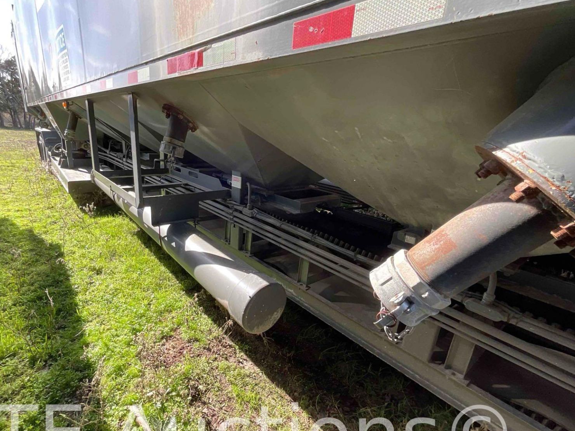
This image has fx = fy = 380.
Operator: I'd like to know the width of the rusty discharge pipe at pixel (461, 252). Use cm. No need to be exact.
Robot: Around 10 centimeters.
Operator: how far apart the white reflective strip at pixel (402, 7) and the rusty discharge pipe at pixel (461, 252)
Use cm. No need to be exact.
Robot: Around 35 centimeters.
